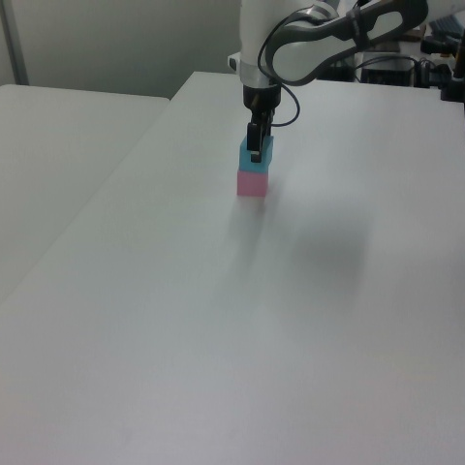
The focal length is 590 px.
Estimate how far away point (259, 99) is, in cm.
116.2
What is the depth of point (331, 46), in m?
0.95
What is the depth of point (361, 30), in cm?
92.3
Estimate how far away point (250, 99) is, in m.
1.17
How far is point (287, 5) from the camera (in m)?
1.04
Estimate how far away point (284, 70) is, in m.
0.99
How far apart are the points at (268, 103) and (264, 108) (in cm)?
1.2
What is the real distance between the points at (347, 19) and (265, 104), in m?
0.27
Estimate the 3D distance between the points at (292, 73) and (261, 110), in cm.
18.8
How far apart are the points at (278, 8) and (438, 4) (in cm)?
26.3
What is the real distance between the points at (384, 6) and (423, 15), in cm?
6.1
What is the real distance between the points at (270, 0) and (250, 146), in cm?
28.7
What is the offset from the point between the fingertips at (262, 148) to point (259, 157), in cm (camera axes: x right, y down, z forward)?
-1.5, 2.5, -5.0
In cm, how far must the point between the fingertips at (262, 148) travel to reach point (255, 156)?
5.9
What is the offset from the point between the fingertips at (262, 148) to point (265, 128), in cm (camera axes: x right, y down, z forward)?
-0.6, -3.1, -7.6
